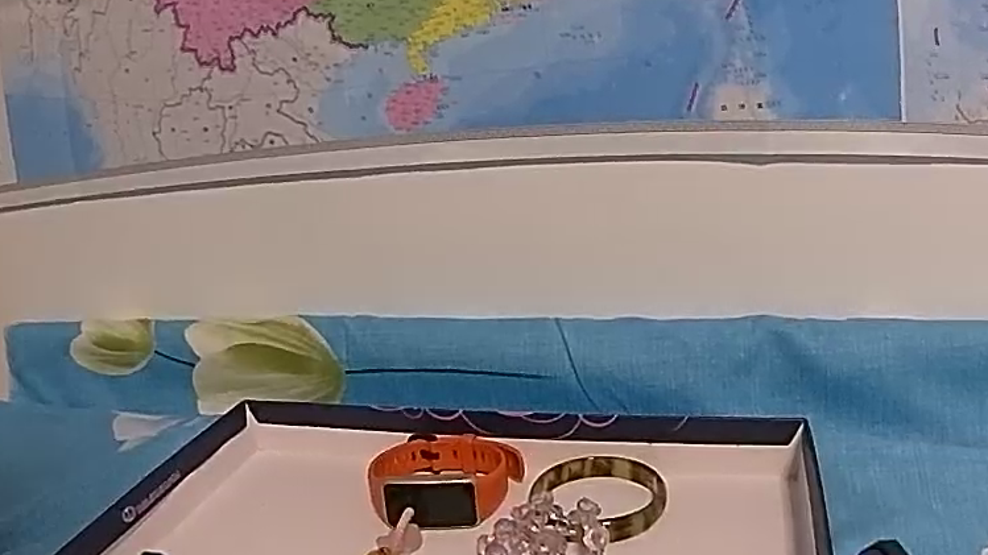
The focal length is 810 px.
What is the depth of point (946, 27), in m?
0.369
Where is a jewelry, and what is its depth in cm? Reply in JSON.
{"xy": [454, 483], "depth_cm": 34.3}
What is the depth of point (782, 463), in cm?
36.1
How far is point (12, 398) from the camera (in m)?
0.586
